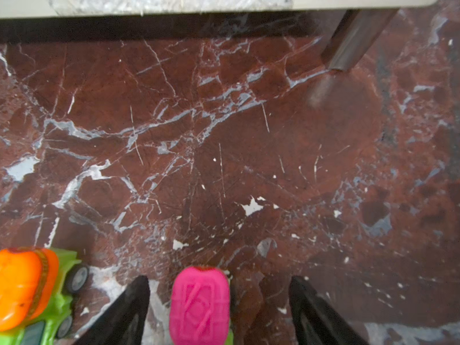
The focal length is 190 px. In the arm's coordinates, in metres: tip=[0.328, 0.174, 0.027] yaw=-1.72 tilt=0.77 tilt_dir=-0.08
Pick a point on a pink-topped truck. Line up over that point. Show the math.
Pink-topped truck: pixel (200, 305)
Where the gripper would land: (214, 284)
Offset right in the picture ≈ -0.004 m
Offset up in the picture ≈ -0.005 m
Picture right, in the arm's axes = (cos(yaw), sin(yaw)) = (cos(-1.72), sin(-1.72)) = (-0.149, -0.989)
Picture up, in the arm's axes = (-sin(yaw), cos(yaw)) = (0.989, -0.149)
Move = offset right · picture right + offset up · picture up = -0.004 · (-0.149, -0.989) + (-0.005) · (0.989, -0.149) = (-0.004, 0.005) m
Goal = tip + move = (0.328, 0.174) + (-0.004, 0.005) = (0.324, 0.179) m
Distance to move = √((-0.004)² + 0.005²) = 0.006 m
Lined up before the move (within 0.02 m)? 0.006 < 0.02, so yes
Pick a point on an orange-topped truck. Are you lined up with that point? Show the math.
Orange-topped truck: pixel (16, 292)
Where the gripper would land: (214, 284)
Offset right in the picture ≈ -0.082 m
Offset up in the picture ≈ 0.000 m
Picture right, in the arm's axes = (cos(yaw), sin(yaw)) = (cos(-1.72), sin(-1.72)) = (-0.149, -0.989)
Picture up, in the arm's axes = (-sin(yaw), cos(yaw)) = (0.989, -0.149)
Move = offset right · picture right + offset up · picture up = -0.082 · (-0.149, -0.989) + 0.000 · (0.989, -0.149) = (0.012, 0.081) m
Goal = tip + move = (0.328, 0.174) + (0.012, 0.081) = (0.340, 0.255) m
Distance to move = √(0.012² + 0.081²) = 0.082 m
Lined up (within 0.02 m)? 0.082 ≥ 0.02, so no
